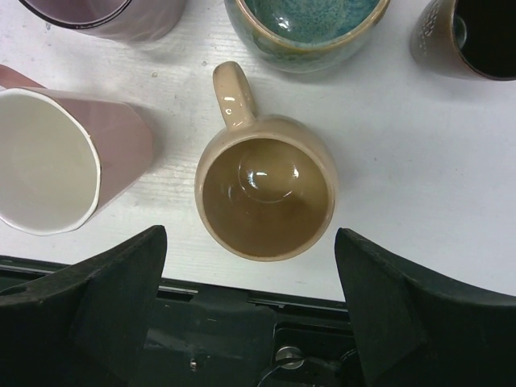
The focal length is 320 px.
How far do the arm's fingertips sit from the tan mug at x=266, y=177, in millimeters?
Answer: 131 mm.
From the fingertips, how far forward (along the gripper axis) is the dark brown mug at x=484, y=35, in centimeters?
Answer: I'd say 13.6 cm.
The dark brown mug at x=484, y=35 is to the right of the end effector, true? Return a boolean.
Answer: True
